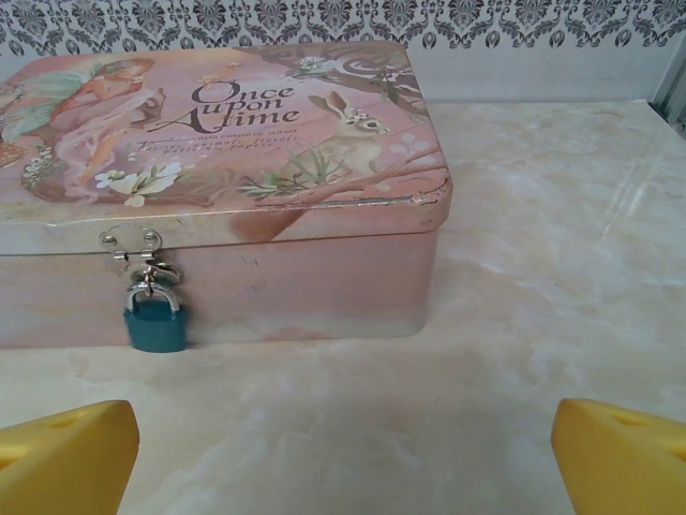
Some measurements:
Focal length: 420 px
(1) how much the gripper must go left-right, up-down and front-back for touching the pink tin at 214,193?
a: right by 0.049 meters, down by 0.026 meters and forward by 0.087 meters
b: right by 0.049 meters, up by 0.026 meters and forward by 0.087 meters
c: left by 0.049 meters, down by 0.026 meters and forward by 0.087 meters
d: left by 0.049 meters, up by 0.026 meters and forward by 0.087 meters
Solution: d
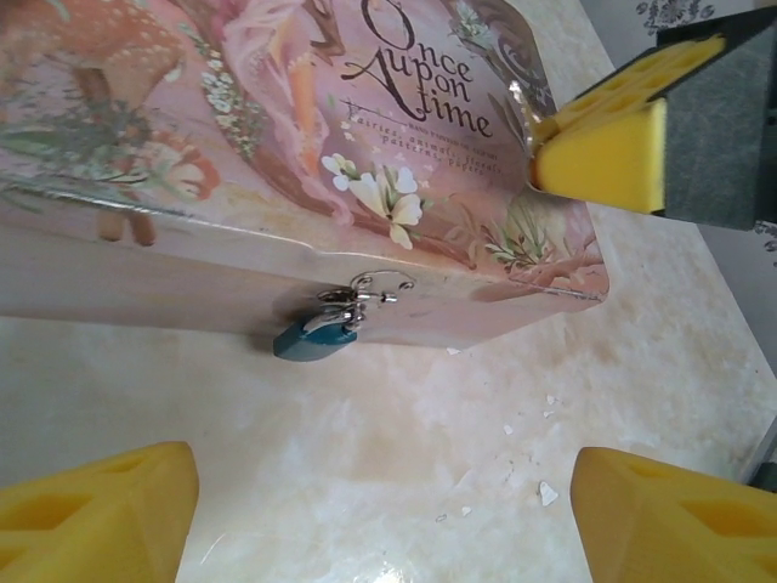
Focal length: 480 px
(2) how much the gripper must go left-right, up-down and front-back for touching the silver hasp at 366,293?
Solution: Left by 0.006 meters, up by 0.006 meters and forward by 0.068 meters.
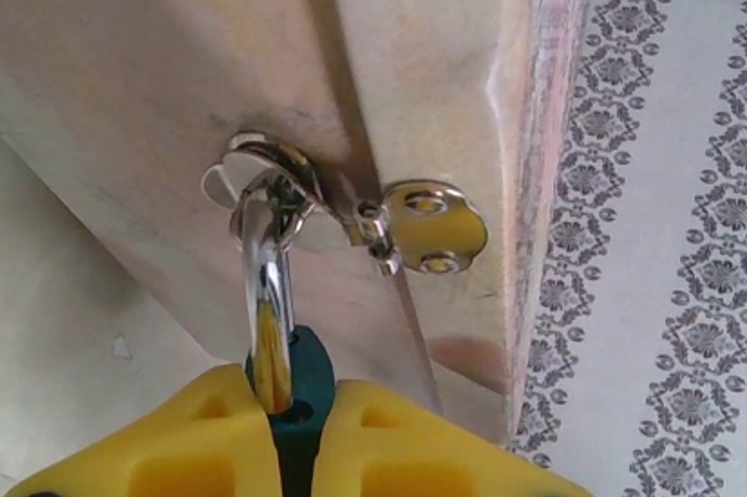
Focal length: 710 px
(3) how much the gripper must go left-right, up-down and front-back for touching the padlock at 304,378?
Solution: Right by 0.001 meters, up by 0.011 meters and back by 0.003 meters.
